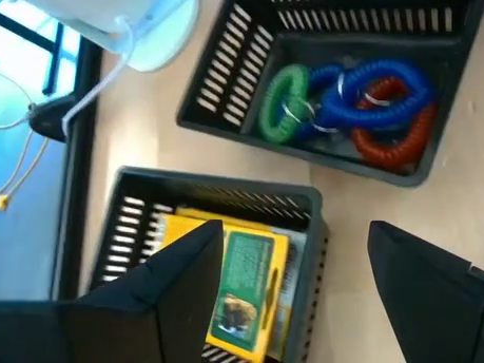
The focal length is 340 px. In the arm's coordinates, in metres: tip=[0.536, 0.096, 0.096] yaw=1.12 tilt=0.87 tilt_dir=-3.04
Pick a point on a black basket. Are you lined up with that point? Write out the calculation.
Black basket: at (308, 24)
Going straight down, the gripper lands at: (376, 264)
Offset right in the image: about -0.023 m
Offset up in the image: about 0.164 m
Image right, in the arm's axes = (cos(yaw), sin(yaw)) = (cos(1.12), sin(1.12)) = (0.436, 0.900)
Image up, in the arm's axes = (-sin(yaw), cos(yaw)) = (-0.900, 0.436)
Move = offset right * image right + offset up * image up = -0.023 * (0.436, 0.900) + 0.164 * (-0.900, 0.436) = (-0.158, 0.051) m
Target = tip + move = (0.536, 0.096) + (-0.158, 0.051) = (0.378, 0.147) m
Distance to move = sqrt((-0.158)^2 + 0.051^2) = 0.166 m
Lined up (within 0.02 m)? 0.166 >= 0.02, so no
